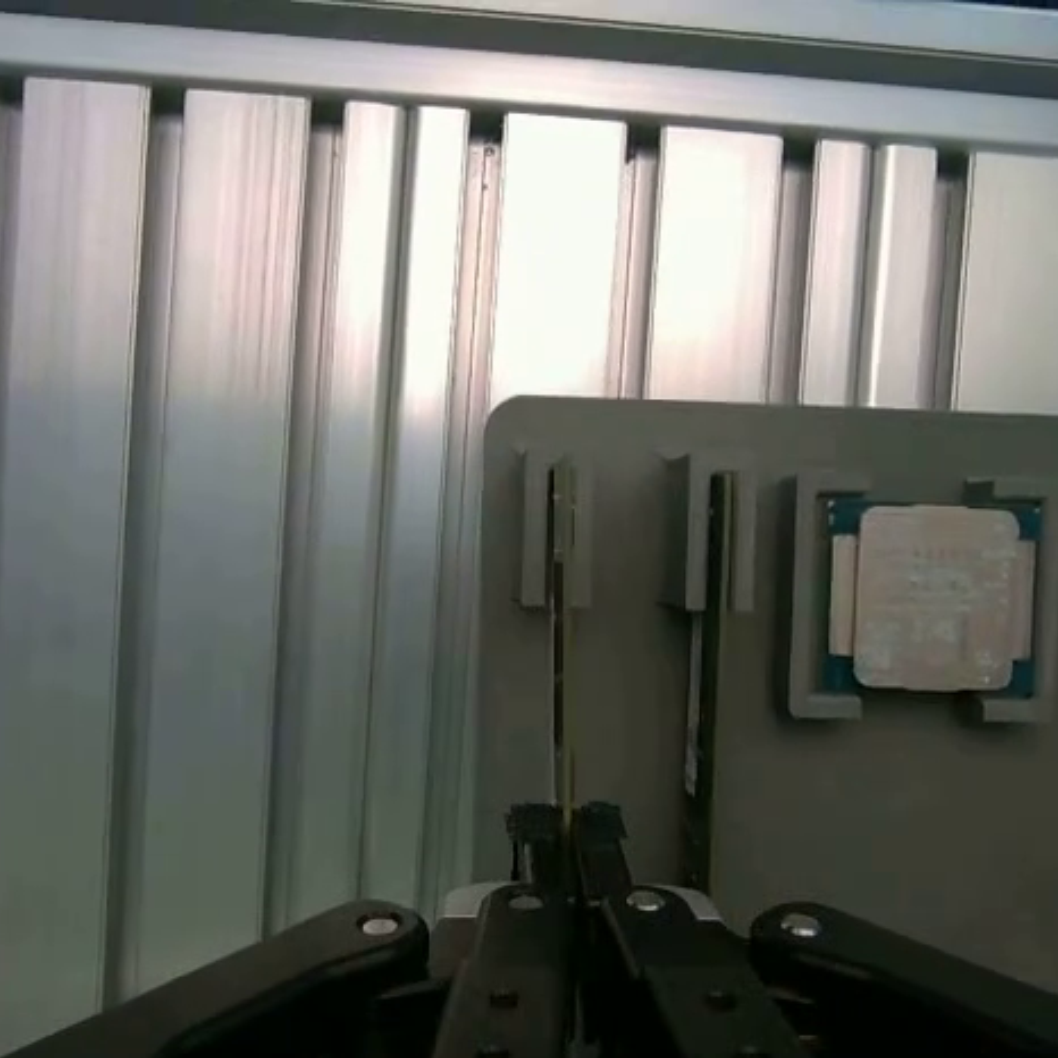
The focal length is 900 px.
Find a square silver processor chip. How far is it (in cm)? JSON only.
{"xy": [945, 573], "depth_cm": 20.8}
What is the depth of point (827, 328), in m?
0.228
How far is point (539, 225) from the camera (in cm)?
22.4
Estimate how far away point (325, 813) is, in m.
0.226
